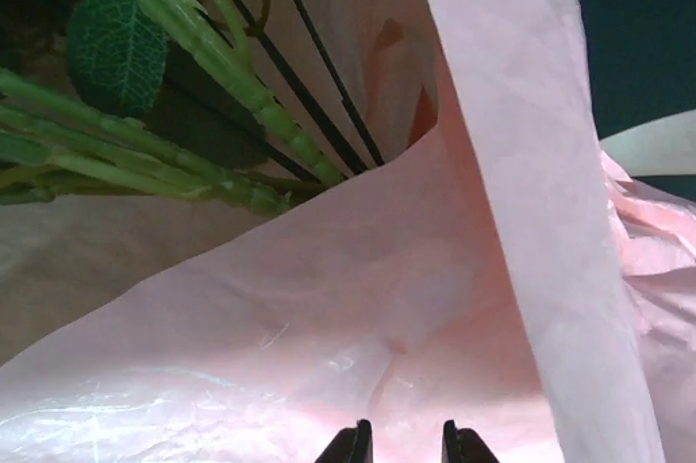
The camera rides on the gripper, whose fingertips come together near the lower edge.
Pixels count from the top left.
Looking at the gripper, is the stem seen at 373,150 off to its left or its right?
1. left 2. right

1

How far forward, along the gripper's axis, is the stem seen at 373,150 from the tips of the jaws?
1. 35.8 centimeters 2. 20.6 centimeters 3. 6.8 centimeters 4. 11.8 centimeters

4

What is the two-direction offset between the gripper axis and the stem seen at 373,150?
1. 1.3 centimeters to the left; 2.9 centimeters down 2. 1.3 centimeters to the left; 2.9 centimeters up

2

